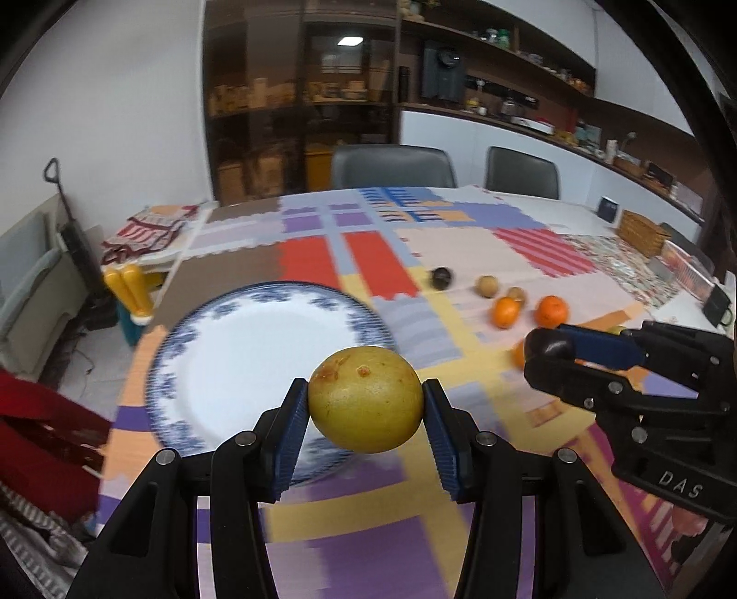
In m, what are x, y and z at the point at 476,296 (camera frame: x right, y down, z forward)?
(0.131, -0.021, 0.316)

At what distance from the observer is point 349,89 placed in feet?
3.29

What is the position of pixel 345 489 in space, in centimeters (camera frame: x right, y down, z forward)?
(-1.3, 11.1, 15.5)

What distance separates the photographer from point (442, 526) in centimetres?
13.4

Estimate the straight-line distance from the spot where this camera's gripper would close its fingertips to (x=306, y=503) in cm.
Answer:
9.2

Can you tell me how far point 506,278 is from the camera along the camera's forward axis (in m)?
0.35

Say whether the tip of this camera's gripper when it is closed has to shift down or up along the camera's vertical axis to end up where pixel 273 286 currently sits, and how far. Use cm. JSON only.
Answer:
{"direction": "up", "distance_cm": 6.4}

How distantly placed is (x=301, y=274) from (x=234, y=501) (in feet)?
1.01

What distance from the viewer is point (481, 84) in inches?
46.75

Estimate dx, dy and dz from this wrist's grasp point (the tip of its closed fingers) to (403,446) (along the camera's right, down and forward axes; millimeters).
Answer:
(27, 57, 49)

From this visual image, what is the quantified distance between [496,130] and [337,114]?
2.514ft

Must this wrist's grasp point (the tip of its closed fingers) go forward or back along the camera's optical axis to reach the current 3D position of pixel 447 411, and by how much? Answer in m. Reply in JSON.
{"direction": "back", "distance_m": 0.039}

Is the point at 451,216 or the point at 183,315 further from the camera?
the point at 451,216

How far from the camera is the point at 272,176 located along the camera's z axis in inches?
46.24

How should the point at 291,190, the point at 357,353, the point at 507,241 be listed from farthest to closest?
the point at 291,190
the point at 507,241
the point at 357,353

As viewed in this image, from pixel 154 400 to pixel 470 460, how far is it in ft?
0.75

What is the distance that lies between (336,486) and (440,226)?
17.41 inches

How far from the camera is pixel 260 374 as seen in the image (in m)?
0.22

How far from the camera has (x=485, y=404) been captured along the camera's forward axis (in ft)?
0.67

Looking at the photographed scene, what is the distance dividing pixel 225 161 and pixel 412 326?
4.120ft

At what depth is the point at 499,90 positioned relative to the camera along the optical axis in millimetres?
1241

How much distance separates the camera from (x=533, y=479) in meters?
0.06

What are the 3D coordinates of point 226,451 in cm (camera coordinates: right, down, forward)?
(-3.9, 3.9, 6.7)

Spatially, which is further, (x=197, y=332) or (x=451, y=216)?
(x=451, y=216)

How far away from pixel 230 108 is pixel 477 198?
3.612 feet

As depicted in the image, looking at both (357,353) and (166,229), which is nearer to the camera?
(357,353)

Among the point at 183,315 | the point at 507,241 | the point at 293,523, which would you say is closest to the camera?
the point at 293,523
